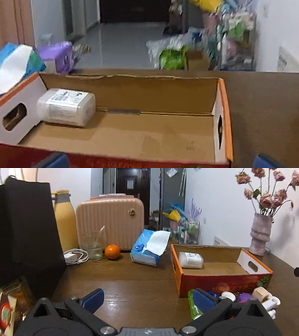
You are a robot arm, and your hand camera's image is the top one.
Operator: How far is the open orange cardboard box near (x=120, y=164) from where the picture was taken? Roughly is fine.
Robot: ~30 cm.
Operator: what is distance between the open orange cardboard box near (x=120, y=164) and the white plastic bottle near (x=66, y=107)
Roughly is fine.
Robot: ~21 cm.
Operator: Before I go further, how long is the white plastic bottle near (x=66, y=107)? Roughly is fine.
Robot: ~10 cm.
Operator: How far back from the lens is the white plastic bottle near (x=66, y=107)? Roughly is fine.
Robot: ~47 cm.
